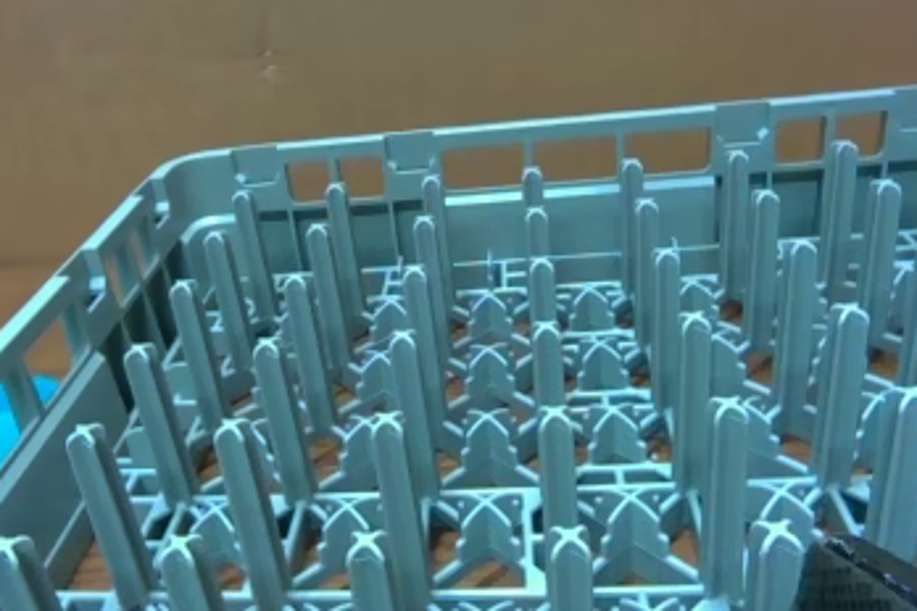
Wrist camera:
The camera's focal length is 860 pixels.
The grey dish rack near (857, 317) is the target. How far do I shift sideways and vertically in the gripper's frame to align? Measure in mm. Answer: 161 millimeters to the right and 69 millimeters down.
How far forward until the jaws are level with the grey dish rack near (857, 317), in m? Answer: Approximately 0.193 meters.
